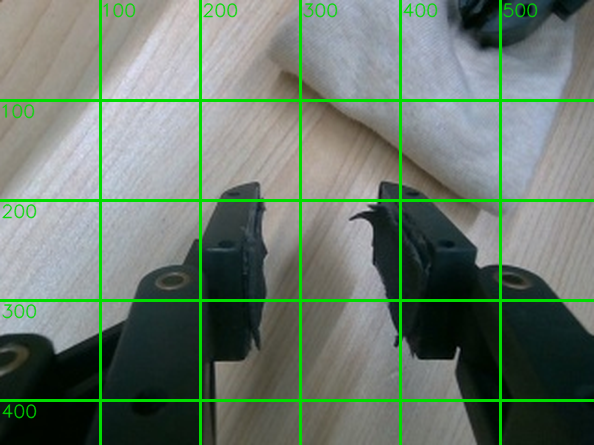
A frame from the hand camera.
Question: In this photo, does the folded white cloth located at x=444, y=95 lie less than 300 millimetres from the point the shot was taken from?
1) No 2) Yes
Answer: 2

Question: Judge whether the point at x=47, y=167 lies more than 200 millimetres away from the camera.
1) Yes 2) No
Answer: 2

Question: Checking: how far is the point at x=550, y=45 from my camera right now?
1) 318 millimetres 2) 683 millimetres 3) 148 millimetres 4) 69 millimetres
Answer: 3

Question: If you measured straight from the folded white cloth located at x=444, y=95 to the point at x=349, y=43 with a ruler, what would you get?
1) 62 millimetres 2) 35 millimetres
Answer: 2

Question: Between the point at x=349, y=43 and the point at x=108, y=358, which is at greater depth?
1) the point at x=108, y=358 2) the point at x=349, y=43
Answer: 2

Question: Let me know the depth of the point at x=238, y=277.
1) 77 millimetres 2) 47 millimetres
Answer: 1

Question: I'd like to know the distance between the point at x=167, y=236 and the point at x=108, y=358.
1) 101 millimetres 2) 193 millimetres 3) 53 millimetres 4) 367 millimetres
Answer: 3

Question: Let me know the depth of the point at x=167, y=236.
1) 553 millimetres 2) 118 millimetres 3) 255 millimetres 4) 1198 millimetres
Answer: 2

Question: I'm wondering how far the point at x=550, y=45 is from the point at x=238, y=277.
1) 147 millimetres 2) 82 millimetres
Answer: 1

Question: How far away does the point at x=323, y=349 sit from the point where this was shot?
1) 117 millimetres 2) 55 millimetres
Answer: 1

